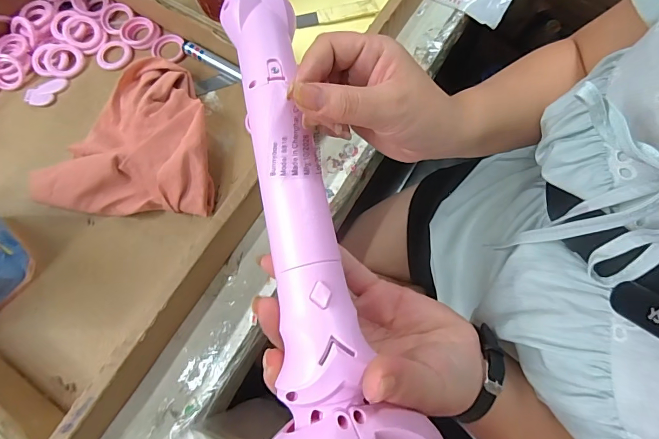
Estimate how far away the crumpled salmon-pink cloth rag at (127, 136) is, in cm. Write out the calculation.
Opposite edges: (30, 182), (214, 182)
Actual size ≈ 17.7 cm
Size in pixels = 214 - 30 = 184 px
Focal length ≈ 400 px
Distance = focal length * actual size / size in pixels = 400 * 17.7 / 184 = 38.5 cm
